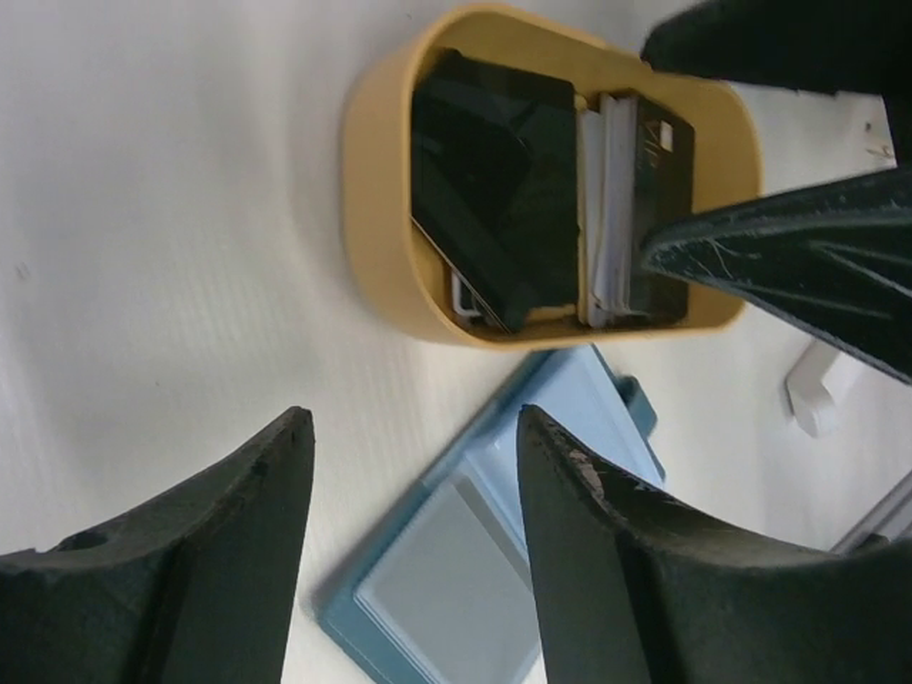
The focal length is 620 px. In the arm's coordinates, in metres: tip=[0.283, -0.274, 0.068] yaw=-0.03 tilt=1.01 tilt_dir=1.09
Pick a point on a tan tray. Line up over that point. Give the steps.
Tan tray: at (498, 34)
Spot straight below the gripper: (311, 400)
Offset right in the image ≈ 0.048 m
Offset up in the image ≈ 0.114 m
Image right, in the arm's axes = (cos(yaw), sin(yaw)) = (cos(-0.03), sin(-0.03)) = (1.000, -0.030)
Image up, in the arm's axes = (-sin(yaw), cos(yaw)) = (0.030, 1.000)
Move = offset right × image right + offset up × image up = 0.048 × (1.000, -0.030) + 0.114 × (0.030, 1.000) = (0.051, 0.113) m
Goal = tip + move = (0.283, -0.274) + (0.051, 0.113) = (0.334, -0.161) m
Length of the move = √(0.051² + 0.113²) = 0.124 m
Lined up already (within 0.02 m)? 0.124 ≥ 0.02, so no
